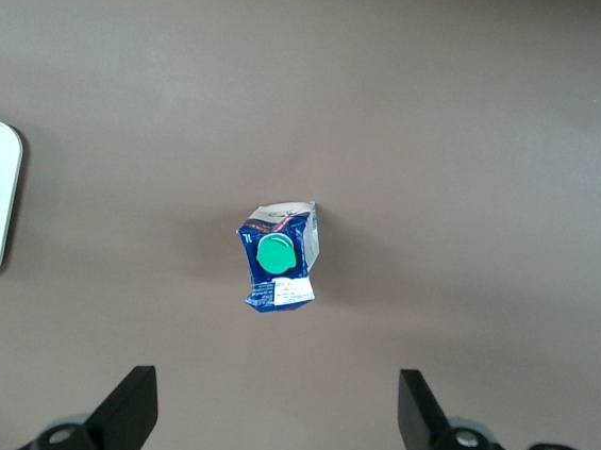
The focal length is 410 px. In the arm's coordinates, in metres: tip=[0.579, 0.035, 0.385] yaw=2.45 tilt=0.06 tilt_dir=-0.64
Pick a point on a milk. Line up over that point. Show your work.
Milk: pixel (277, 260)
Spot straight below the gripper: (307, 272)
Error right in the image ~ -0.025 m
Error up in the image ~ 0.012 m
Image right, in the arm's axes = (cos(yaw), sin(yaw)) = (cos(2.45), sin(2.45)) = (-0.770, 0.638)
Image up, in the arm's axes = (-sin(yaw), cos(yaw)) = (-0.638, -0.770)
Move = error right * image right + error up * image up = -0.025 * (-0.770, 0.638) + 0.012 * (-0.638, -0.770) = (0.012, -0.025) m
New position = tip + move = (0.579, 0.035) + (0.012, -0.025) = (0.591, 0.010) m
Length of the move = sqrt(0.012**2 + (-0.025)**2) = 0.028 m
Lined up to begin with (within 0.02 m)? 0.028 >= 0.02, so no
